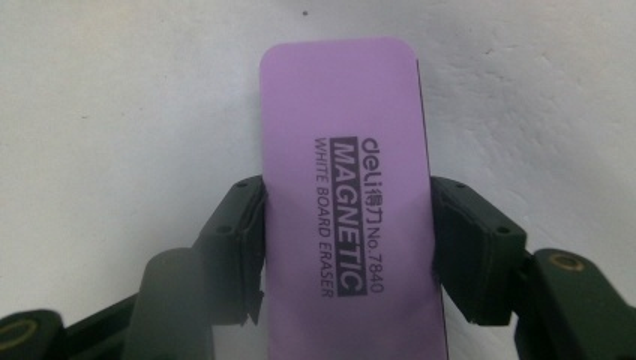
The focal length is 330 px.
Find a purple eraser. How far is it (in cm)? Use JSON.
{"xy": [354, 296], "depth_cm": 8.0}
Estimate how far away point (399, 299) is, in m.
0.080
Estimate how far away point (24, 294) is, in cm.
12.3
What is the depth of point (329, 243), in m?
0.082
